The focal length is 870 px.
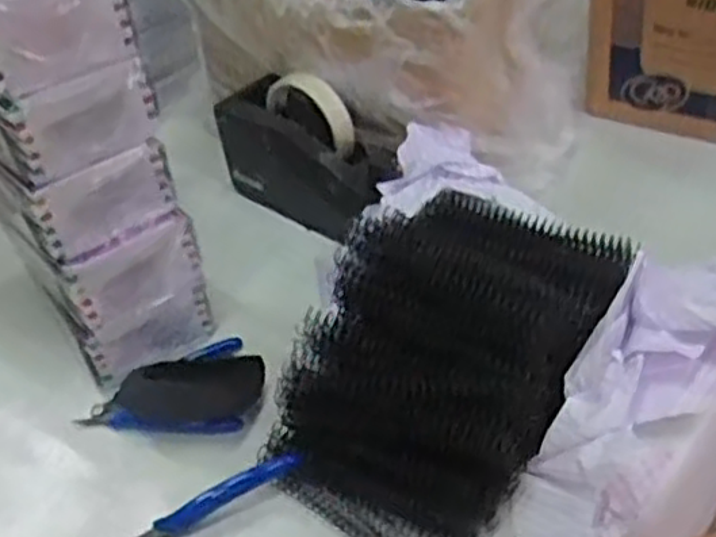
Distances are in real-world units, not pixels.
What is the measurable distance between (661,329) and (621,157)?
27.9 centimetres

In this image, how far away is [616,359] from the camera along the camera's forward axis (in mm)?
542

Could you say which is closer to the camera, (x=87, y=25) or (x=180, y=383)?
(x=87, y=25)

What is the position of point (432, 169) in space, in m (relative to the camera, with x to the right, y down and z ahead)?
(0.057, -0.076, 0.665)

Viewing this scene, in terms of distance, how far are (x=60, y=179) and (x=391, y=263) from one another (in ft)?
0.695

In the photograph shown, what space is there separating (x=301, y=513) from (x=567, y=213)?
367mm

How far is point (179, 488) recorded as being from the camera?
1.869ft

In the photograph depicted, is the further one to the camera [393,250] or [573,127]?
[573,127]

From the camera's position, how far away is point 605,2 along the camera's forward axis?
0.770m

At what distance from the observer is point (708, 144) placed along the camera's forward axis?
762 mm

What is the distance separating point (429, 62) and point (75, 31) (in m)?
0.277

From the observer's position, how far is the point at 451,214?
0.648m

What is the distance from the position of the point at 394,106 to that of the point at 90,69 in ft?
0.853

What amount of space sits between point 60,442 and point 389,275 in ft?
0.832

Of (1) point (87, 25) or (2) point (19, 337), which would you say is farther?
(2) point (19, 337)

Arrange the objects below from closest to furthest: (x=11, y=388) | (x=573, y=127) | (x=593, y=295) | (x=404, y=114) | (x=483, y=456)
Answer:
(x=483, y=456), (x=593, y=295), (x=11, y=388), (x=404, y=114), (x=573, y=127)

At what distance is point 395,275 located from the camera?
56.0 cm

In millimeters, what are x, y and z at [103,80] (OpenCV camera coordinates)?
(-154, -114, 537)

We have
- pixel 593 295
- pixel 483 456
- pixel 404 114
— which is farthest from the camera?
pixel 404 114

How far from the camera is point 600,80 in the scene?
0.795 meters

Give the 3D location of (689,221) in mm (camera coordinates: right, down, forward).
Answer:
(283, -41, 729)

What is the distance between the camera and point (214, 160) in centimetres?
83.8

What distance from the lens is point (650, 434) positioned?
1.748 ft
